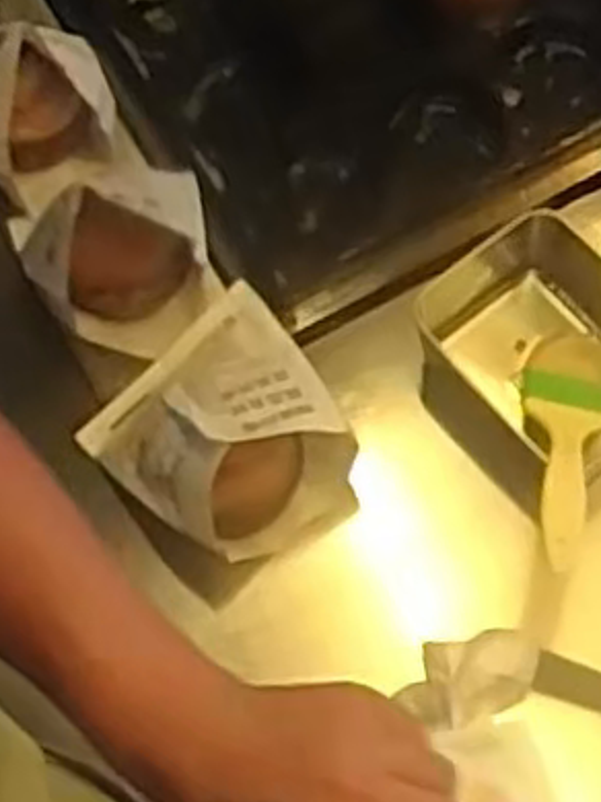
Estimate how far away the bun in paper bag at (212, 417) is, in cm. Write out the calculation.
Endpoints: (176, 340), (346, 517)
True span ~ 13.1 cm
Span in pixels = sqrt((346 - 176)**2 + (517 - 340)**2) = 245 px
Focal length ~ 1360 px
Distance from the camera = focal length * true span / span in pixels = 1360 * 13.1 / 245 = 72.7 cm
